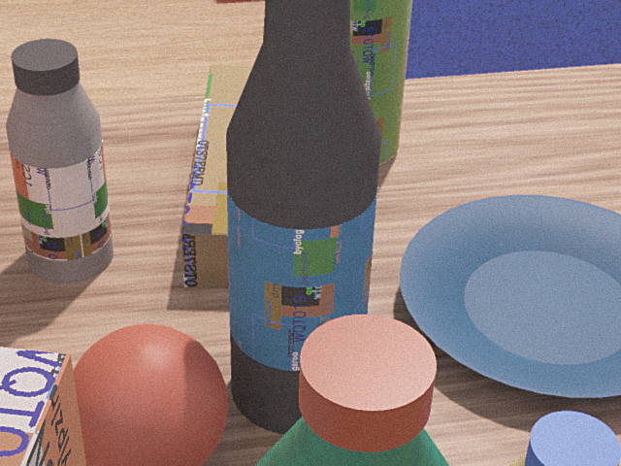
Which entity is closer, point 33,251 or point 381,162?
point 33,251

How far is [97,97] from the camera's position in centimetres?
223.3

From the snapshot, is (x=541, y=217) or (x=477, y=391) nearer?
(x=477, y=391)

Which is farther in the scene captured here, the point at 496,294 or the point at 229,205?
the point at 496,294

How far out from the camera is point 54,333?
0.545 metres

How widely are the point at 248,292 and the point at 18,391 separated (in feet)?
0.573

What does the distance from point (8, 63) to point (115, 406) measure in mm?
2015

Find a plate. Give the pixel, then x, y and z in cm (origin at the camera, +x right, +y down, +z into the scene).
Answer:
[522, 291], at (10.7, 3.0, 57.4)

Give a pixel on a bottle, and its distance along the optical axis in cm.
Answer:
(58, 165), 53.1 cm

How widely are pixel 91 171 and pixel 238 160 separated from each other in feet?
0.470

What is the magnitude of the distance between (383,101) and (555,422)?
28.5cm

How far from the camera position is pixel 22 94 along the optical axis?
52.0cm

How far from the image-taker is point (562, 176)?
0.662m

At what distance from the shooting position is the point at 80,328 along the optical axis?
54.9 cm

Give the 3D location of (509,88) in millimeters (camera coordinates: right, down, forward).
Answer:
(130, -94, 739)

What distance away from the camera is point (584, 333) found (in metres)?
0.550

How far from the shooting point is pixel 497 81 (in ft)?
2.450

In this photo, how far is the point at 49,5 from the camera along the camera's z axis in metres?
2.536

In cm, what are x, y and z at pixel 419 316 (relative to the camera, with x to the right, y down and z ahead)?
(5.2, 4.0, 53.8)
